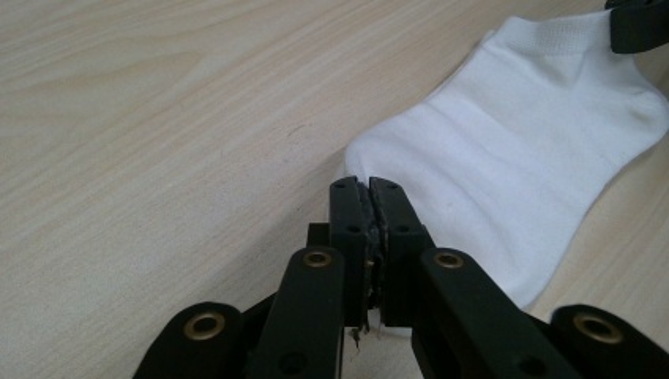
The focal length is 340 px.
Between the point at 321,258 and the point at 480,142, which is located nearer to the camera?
the point at 321,258

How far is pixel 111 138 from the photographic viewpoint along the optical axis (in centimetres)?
13.0

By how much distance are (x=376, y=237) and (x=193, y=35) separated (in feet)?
0.449

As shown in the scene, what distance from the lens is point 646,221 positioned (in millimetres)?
149

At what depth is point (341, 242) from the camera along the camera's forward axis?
77 mm

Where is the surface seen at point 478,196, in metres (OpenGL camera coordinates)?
(0.054, -0.003, -0.125)

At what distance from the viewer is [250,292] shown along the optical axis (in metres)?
0.113

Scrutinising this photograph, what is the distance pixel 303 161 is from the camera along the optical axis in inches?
5.43

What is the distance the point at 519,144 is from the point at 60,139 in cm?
18.5

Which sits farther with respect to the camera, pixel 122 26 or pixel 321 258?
pixel 122 26

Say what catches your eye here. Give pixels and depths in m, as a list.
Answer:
- sock (505, 158): 0.143 m

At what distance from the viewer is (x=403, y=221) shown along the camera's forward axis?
3.17 inches

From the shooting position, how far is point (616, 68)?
0.166 m

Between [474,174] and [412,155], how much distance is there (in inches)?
1.02

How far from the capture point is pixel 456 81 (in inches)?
6.37

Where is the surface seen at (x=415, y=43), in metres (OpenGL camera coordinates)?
(0.044, 0.077, -0.181)

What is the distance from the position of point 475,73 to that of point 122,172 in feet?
0.520

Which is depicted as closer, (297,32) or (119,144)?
(119,144)
